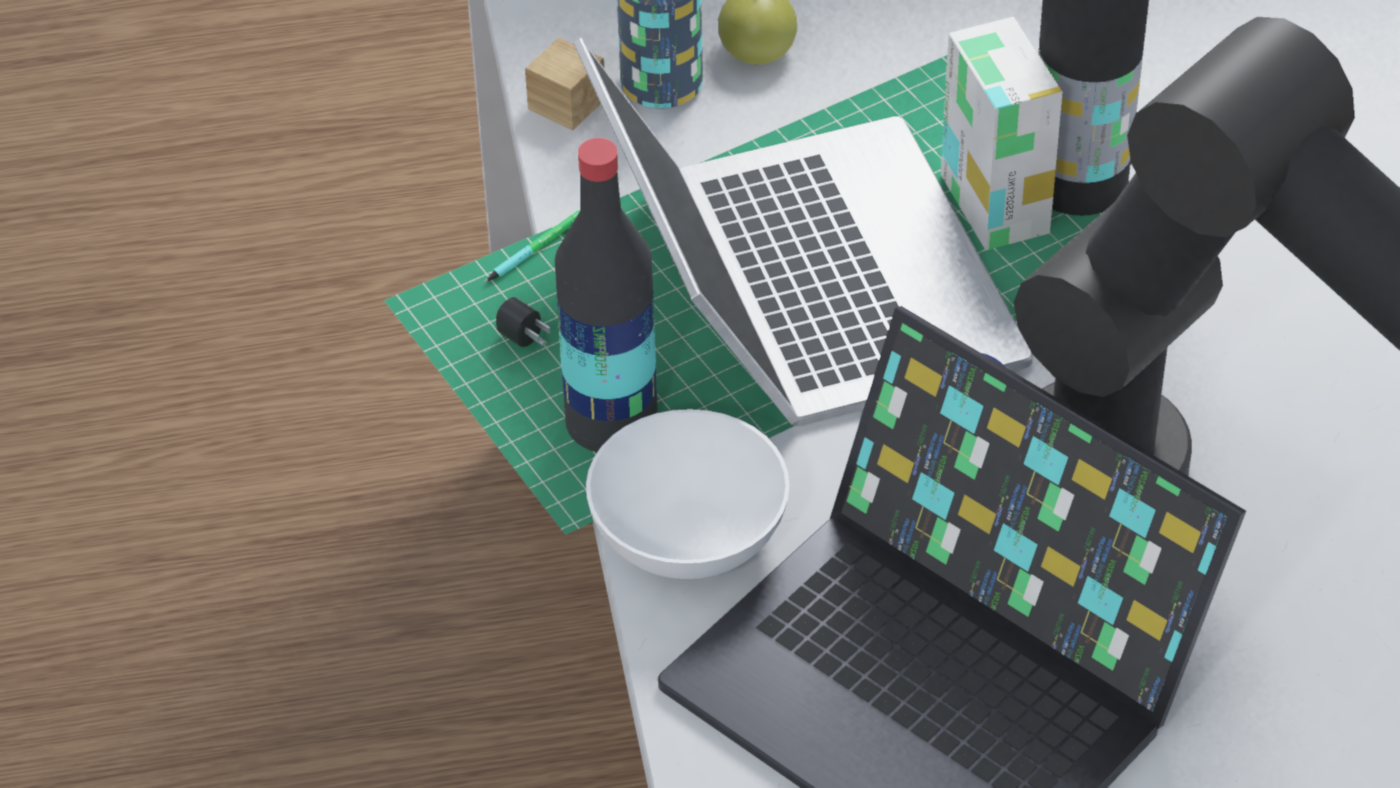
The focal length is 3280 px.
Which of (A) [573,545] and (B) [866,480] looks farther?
(A) [573,545]

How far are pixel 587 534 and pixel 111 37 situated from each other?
1024 mm

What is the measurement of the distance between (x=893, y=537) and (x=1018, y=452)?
0.148 metres

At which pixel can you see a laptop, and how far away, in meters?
(815,253), 2.798 meters

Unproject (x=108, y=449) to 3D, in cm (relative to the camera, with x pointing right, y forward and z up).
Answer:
(-65.5, 363.2, -6.2)

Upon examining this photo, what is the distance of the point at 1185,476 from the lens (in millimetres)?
2386

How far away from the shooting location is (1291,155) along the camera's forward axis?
2.254 metres

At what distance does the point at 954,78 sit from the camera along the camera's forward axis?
277.4 centimetres

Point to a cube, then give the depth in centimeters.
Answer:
(560, 85), 289.3 centimeters

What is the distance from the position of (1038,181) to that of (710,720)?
1.947 feet

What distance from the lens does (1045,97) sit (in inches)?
106.46

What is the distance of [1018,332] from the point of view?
8.965 ft

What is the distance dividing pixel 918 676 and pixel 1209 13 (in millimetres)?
832

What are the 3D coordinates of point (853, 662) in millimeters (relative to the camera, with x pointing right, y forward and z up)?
(117, 2500, -205)

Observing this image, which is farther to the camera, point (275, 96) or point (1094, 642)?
point (275, 96)

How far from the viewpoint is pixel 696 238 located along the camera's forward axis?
2698mm

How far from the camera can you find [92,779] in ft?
10.921

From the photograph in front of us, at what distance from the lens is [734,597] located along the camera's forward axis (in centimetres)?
256.1

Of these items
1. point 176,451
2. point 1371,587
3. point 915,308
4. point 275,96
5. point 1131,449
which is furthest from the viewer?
point 275,96
